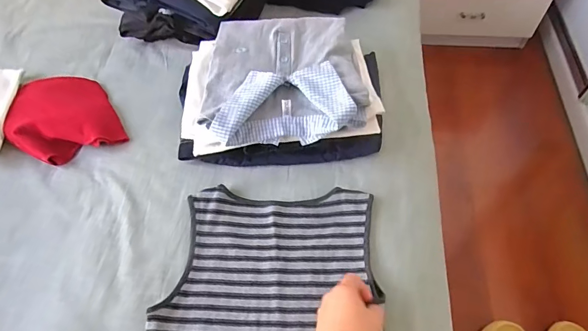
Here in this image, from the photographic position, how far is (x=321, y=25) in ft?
2.289

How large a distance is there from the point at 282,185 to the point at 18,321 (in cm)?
40.3

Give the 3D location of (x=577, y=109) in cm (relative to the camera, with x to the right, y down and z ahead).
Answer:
(88.8, -17.7, 124.5)

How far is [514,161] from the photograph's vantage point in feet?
4.294

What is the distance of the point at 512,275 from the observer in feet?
3.690

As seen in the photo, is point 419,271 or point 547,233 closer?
point 419,271

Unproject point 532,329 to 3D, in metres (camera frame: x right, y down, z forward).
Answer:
(0.591, 0.406, 0.986)

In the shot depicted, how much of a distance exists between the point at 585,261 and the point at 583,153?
0.322 m

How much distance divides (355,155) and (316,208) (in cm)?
11.7

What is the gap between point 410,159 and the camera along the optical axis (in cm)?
63.8

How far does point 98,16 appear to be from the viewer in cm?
87.7

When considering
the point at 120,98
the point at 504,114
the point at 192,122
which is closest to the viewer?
the point at 192,122

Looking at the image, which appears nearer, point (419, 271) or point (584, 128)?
point (419, 271)

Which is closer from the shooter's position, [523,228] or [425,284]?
[425,284]

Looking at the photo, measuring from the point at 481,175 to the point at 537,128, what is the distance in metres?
0.263

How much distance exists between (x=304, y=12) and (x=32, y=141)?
0.595 m

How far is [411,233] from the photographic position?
23.06 inches

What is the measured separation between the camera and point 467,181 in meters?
1.298

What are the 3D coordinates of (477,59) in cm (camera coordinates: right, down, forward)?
(67.3, -38.9, 145.7)

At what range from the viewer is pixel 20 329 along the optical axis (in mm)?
523

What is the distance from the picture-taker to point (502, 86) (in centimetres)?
141.0

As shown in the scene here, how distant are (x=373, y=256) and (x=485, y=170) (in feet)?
3.027

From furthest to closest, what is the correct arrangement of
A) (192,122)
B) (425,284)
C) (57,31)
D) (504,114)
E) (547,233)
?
(504,114) > (547,233) > (57,31) > (192,122) > (425,284)
